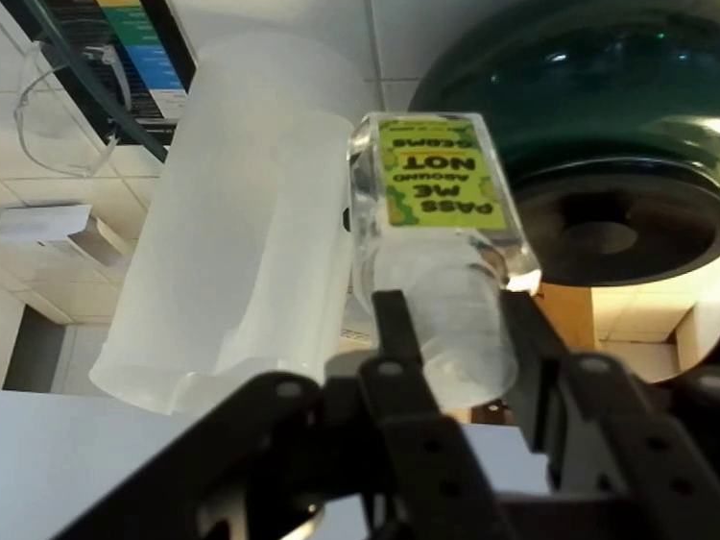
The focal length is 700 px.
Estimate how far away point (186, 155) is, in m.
0.372
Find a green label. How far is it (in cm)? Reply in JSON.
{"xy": [436, 172], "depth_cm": 19.6}
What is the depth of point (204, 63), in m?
0.414
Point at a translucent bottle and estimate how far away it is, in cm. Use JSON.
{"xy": [441, 247], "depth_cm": 17.4}
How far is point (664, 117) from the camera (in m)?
0.327
